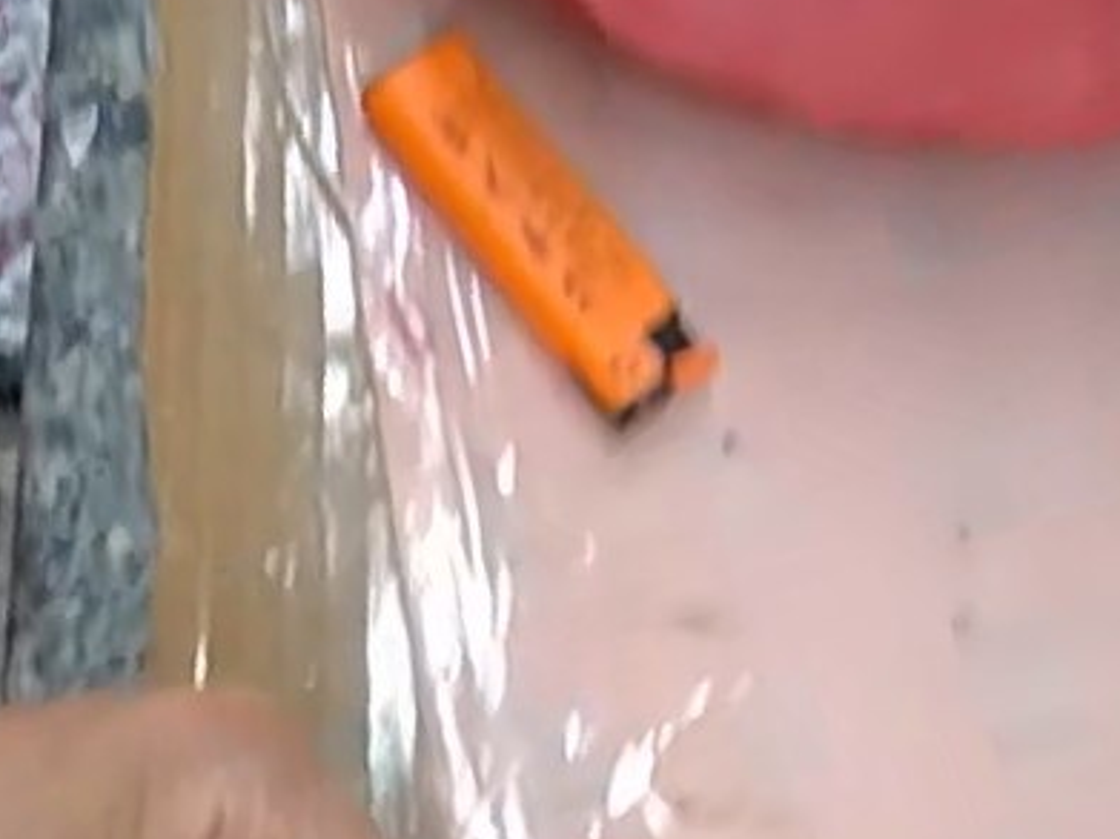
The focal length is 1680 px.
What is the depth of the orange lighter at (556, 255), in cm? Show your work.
Opposite edges: (399, 62), (676, 397)
Actual span ≈ 8.0 cm
Apparent span = √((676 - 399)² + (397 - 62)²) = 435 px
Distance from the camera = focal length × actual span / apparent span = 1680 × 8.0 / 435 = 30.9 cm
